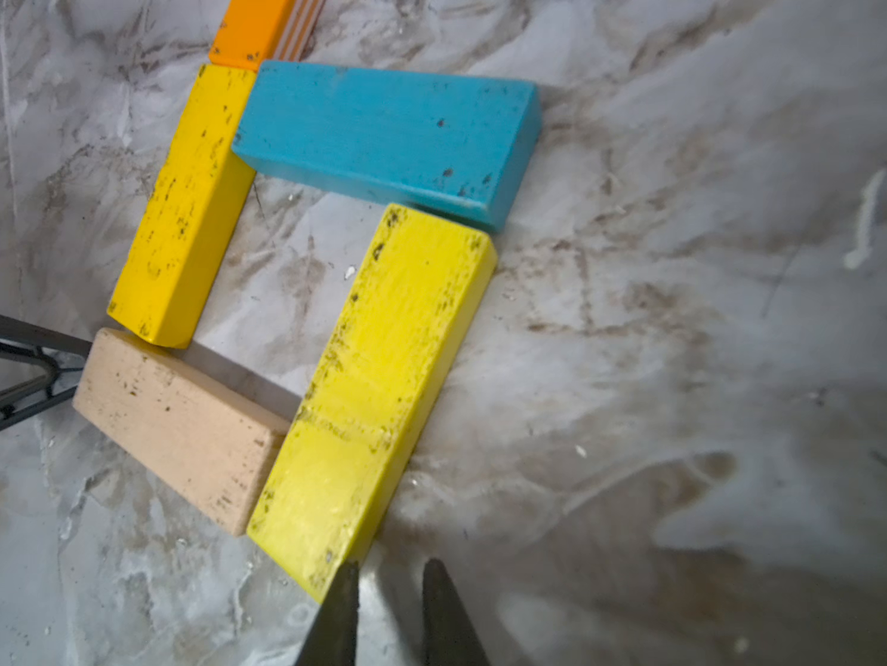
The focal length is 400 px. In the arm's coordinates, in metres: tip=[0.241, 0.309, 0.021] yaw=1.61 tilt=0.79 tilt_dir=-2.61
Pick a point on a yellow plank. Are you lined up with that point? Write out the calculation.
Yellow plank: pixel (429, 262)
Where the gripper would land if it went straight down: (404, 578)
Offset right in the image ~ 0.014 m
Offset up in the image ~ 0.070 m
Image right, in the arm's axes = (cos(yaw), sin(yaw)) = (cos(1.61), sin(1.61)) = (-0.039, 0.999)
Image up, in the arm's axes = (-sin(yaw), cos(yaw)) = (-0.999, -0.039)
Move = offset right * image right + offset up * image up = 0.014 * (-0.039, 0.999) + 0.070 * (-0.999, -0.039) = (-0.070, 0.011) m
Goal = tip + move = (0.241, 0.309) + (-0.070, 0.011) = (0.171, 0.320) m
Length of the move = sqrt((-0.070)**2 + 0.011**2) = 0.071 m
Lined up (within 0.02 m)? 0.071 >= 0.02, so no
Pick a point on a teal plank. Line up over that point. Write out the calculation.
Teal plank: pixel (418, 140)
Where the gripper would land if it went straight down: (404, 578)
Offset right in the image ~ 0.012 m
Offset up in the image ~ 0.100 m
Image right, in the arm's axes = (cos(yaw), sin(yaw)) = (cos(1.61), sin(1.61)) = (-0.039, 0.999)
Image up, in the arm's axes = (-sin(yaw), cos(yaw)) = (-0.999, -0.039)
Move = offset right * image right + offset up * image up = 0.012 * (-0.039, 0.999) + 0.100 * (-0.999, -0.039) = (-0.100, 0.008) m
Goal = tip + move = (0.241, 0.309) + (-0.100, 0.008) = (0.141, 0.317) m
Length of the move = sqrt((-0.100)**2 + 0.008**2) = 0.100 m
Lined up before moving (within 0.02 m)? 0.100 >= 0.02, so no
